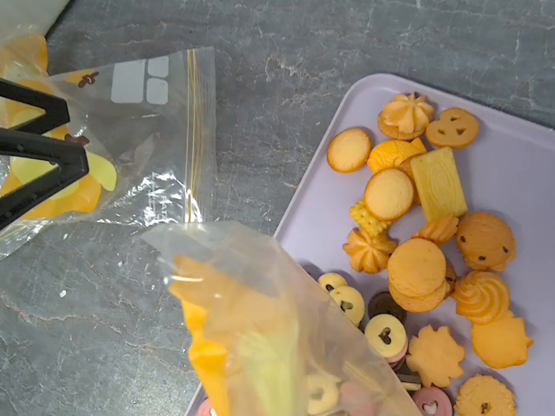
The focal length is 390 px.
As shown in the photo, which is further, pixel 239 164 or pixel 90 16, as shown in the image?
pixel 90 16

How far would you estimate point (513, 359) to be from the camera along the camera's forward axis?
0.921ft

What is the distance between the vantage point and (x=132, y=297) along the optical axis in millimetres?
392

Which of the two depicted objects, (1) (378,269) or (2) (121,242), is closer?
(1) (378,269)

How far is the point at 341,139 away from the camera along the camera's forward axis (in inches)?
14.61

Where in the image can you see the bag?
[275, 332]

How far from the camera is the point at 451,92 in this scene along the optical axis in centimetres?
37.5

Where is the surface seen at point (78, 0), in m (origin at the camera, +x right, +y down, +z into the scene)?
(-0.257, -0.247, 0.532)

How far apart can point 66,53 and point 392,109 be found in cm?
41.0

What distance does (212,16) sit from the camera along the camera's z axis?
1.546 ft

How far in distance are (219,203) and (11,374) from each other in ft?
0.913

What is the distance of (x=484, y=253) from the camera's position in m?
0.307

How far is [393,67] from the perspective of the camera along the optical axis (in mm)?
396

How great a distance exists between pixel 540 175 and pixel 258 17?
322 mm

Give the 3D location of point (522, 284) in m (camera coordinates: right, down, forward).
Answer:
(0.199, 0.059, 0.309)

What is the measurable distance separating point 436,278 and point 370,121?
0.157 metres

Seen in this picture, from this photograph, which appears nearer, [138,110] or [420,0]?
[138,110]

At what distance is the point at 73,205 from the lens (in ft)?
1.339
